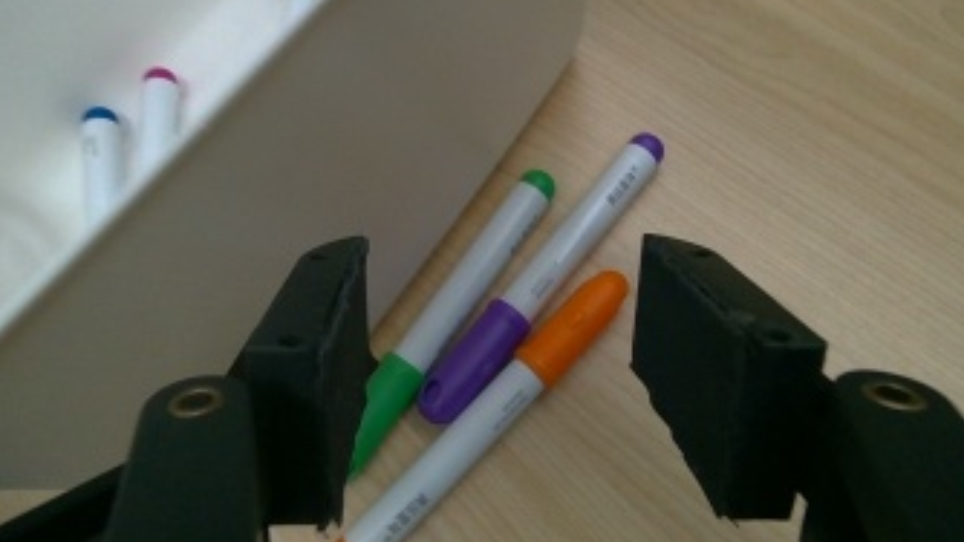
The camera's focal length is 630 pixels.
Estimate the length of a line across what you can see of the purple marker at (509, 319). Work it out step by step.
Physical size ~ 13.3 cm
Endpoints: (425, 417), (662, 144)
Size in pixels = sqrt((662 - 425)**2 + (417 - 144)**2) = 362 px
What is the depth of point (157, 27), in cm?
27.9
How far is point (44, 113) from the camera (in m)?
0.26
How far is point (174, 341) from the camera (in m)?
0.13
